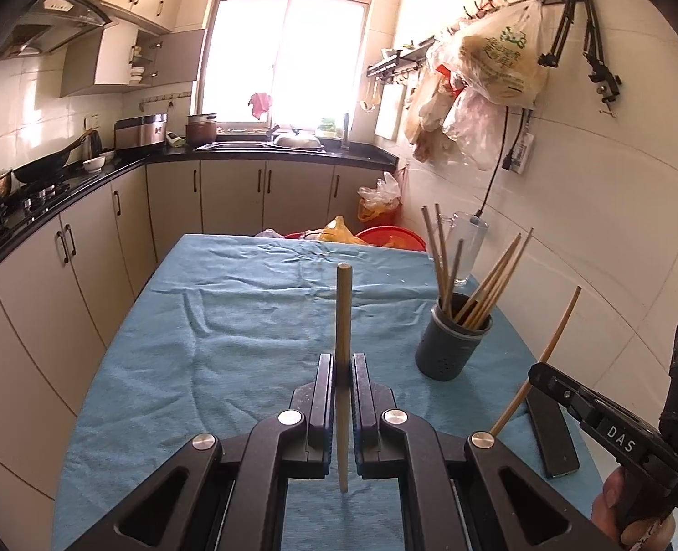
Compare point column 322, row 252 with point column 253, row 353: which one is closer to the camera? In this photo, of point column 322, row 252 and point column 253, row 353, the one closer to the camera is point column 253, row 353.
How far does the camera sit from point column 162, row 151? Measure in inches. Relative to the camera, point column 162, row 151 sits at a depth of 51.9 in.
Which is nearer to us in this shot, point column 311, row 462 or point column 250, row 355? Of point column 311, row 462 and point column 250, row 355, the shallower in depth is point column 311, row 462.
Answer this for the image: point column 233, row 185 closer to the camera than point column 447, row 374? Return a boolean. False
